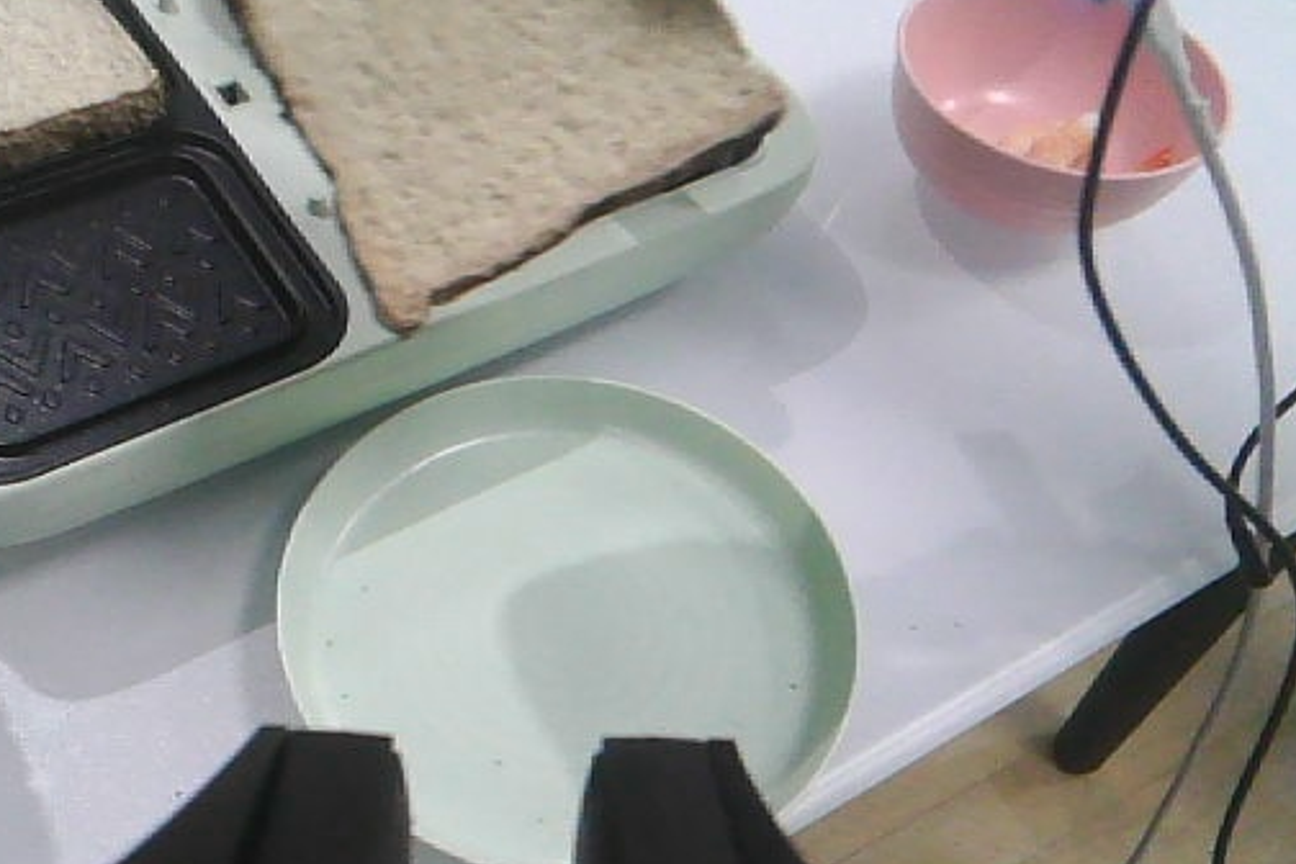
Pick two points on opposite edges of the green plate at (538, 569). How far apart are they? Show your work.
Actual size ≈ 18.1 cm
Opposite edges: (301, 709), (820, 525)
Apparent size = √((820 - 301)² + (709 - 525)²) = 551 px
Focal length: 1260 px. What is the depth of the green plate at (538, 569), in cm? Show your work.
Depth = focal length · actual size / apparent size = 1260 · 18.1 / 551 = 41.4 cm
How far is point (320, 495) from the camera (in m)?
0.417
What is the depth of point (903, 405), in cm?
48.3
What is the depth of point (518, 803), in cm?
37.7
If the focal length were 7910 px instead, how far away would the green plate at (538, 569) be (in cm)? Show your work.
Depth = focal length · actual size / apparent size = 7910 · 18.1 / 551 = 259.8 cm
